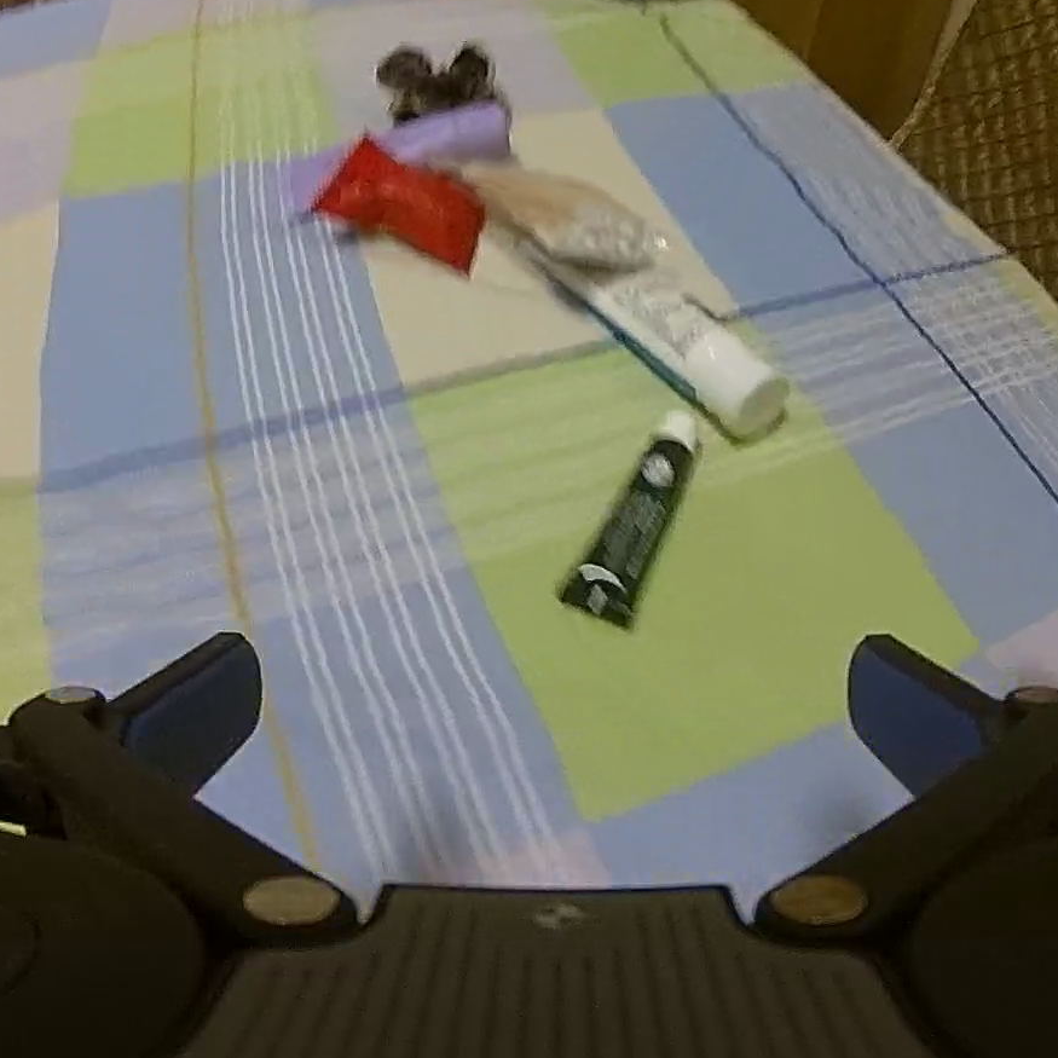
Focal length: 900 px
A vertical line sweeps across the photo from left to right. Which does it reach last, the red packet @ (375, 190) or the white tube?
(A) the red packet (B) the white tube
(B)
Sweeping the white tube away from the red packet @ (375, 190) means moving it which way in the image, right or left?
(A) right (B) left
(A)
